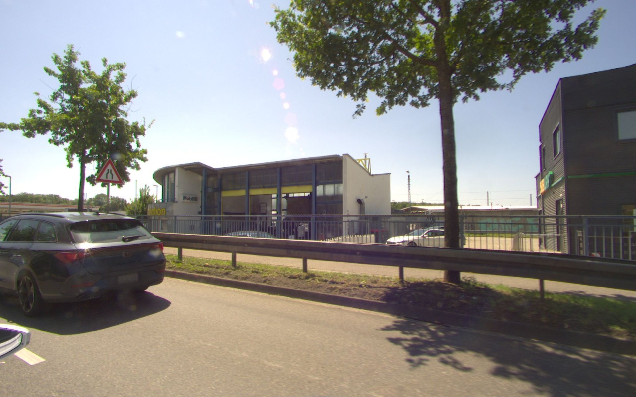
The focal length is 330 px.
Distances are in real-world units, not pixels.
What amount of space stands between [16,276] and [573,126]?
56.6ft

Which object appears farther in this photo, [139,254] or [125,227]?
[125,227]

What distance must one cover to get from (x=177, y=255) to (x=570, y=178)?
579 inches

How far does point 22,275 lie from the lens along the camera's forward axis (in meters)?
4.72

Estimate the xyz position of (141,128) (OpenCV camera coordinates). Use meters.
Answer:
(-7.00, -2.91, 12.86)

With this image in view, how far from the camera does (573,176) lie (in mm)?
12833

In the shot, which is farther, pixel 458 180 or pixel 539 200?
pixel 539 200

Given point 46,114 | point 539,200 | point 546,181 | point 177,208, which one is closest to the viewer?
point 46,114

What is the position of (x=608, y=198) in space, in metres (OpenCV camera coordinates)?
(11.00, -0.24, 12.34)

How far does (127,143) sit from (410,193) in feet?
158

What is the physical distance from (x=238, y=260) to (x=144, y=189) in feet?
131

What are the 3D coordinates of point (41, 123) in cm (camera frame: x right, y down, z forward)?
(-937, -264, 1100)

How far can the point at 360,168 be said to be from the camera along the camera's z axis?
24618 millimetres

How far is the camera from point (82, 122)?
35.2ft

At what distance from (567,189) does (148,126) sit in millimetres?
17013

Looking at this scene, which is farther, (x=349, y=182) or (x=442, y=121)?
(x=349, y=182)

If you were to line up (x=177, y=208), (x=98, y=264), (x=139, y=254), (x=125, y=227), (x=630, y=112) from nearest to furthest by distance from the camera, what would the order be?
1. (x=98, y=264)
2. (x=139, y=254)
3. (x=125, y=227)
4. (x=630, y=112)
5. (x=177, y=208)

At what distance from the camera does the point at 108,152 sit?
37.6 ft

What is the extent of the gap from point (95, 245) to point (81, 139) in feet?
26.1

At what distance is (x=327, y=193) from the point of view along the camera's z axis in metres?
23.1

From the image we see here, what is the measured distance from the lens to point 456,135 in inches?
209

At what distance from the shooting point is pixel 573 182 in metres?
12.9

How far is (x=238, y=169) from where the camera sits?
26.7 m
